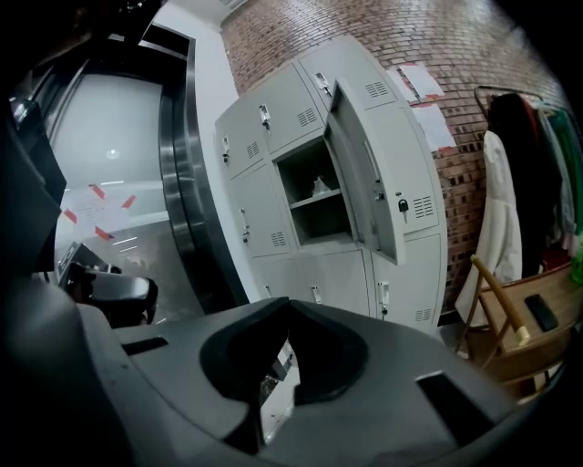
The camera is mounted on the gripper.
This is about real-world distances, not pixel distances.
Query: Estimate the distance that separates point x=391, y=141 and point x=303, y=252. Round it.
Result: 53 centimetres
Query: Which sits closer to the camera, point x=303, y=252 or point x=238, y=273, in this frame?
Result: point x=303, y=252
Query: Where along the depth axis is point x=265, y=253, counting from the camera? Round it.
Result: 70 centimetres
Query: depth of point x=171, y=187 relative to point x=358, y=289, how much more
Round it.
Result: 14 centimetres
Query: Point x=238, y=273 to point x=358, y=289, how far? Round it.
Result: 61 centimetres
Query: Say how far point x=171, y=187 is from point x=265, y=253. Round it.
Result: 69 centimetres
Query: Camera distance of point x=391, y=141? Round it.
Result: 34 centimetres
Query: Depth estimate for point x=375, y=115, please. Round it.
Result: 34 centimetres
